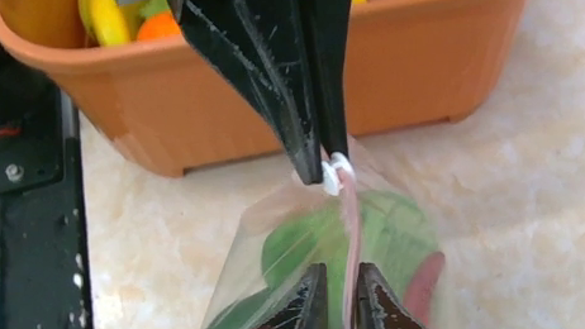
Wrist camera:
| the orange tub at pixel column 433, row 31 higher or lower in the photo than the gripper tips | higher |
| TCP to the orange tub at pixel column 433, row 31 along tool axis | 23.4 cm |
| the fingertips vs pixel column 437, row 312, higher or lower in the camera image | higher |
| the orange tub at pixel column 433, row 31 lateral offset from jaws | 5.4 cm right |
